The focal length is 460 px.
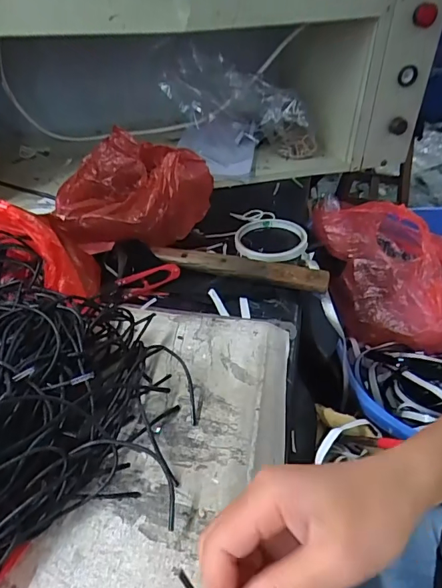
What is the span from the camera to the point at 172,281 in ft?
1.58

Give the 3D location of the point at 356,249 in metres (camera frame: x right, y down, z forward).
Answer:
(0.195, -0.064, 0.656)

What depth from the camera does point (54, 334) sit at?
0.32 meters

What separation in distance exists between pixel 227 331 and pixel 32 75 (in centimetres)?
54.6

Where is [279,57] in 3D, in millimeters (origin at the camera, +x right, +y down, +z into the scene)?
(85, -346, 664)

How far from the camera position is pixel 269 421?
1.093ft

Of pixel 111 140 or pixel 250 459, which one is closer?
pixel 250 459

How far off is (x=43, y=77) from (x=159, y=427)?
614 mm

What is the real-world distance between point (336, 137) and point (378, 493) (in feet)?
2.08

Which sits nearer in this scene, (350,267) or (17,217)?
(17,217)

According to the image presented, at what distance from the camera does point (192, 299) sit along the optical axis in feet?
1.54

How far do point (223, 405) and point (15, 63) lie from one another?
1.943ft

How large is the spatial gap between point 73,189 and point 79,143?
0.775 feet

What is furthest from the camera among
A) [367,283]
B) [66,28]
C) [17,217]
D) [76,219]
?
[367,283]

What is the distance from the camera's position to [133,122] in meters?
0.86

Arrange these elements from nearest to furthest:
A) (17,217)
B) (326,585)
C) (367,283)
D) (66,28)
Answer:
1. (326,585)
2. (17,217)
3. (66,28)
4. (367,283)

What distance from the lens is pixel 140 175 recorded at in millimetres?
600

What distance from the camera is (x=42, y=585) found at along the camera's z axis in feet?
0.80

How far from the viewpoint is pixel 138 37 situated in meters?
0.58

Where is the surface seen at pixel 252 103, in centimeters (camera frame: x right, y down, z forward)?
(4.6, -28.1, 67.2)

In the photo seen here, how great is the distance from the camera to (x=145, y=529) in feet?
0.88

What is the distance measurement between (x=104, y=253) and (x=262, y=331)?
0.740 feet
